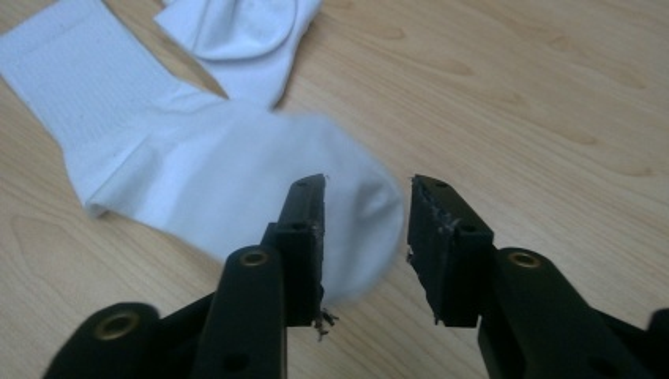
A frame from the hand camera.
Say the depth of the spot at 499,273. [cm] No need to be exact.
7 cm
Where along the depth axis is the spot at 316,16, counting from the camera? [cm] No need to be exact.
23 cm
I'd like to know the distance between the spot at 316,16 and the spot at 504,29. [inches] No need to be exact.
5 in
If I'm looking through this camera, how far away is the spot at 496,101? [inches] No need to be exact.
8 in
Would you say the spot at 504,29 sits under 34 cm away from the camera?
yes
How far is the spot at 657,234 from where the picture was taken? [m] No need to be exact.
0.19 m
